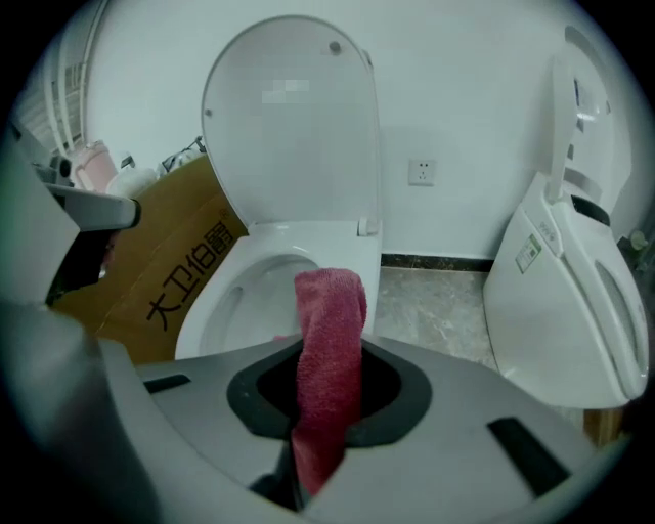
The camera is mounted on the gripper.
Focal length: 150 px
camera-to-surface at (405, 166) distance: 41.6 cm.
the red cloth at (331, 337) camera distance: 7.1 cm.
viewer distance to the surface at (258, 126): 21.5 cm.
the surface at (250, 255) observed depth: 33.7 cm.
